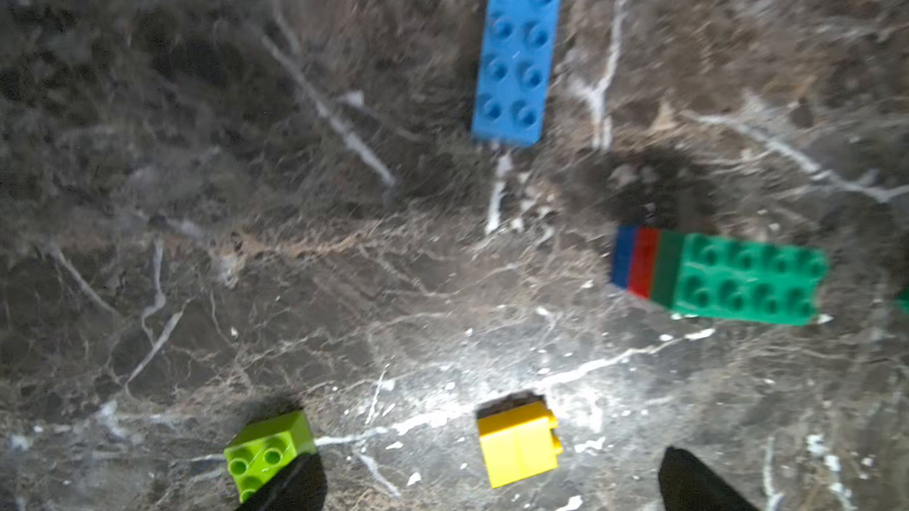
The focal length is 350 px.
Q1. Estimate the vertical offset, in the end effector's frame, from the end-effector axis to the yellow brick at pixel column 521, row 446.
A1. 7.9 centimeters down.

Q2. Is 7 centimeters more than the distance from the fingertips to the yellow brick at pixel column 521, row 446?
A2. No.

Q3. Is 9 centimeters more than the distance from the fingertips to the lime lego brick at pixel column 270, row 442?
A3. No.

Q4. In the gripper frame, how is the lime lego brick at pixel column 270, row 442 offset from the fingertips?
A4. 10.6 centimeters left / 5.9 centimeters down / 5.3 centimeters forward.

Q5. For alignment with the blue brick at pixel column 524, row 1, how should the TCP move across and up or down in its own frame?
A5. 1.7 centimeters right / 11.7 centimeters up.

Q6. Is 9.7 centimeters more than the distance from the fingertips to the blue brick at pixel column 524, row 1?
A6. No.

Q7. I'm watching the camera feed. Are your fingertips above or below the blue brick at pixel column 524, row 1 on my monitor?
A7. Below.

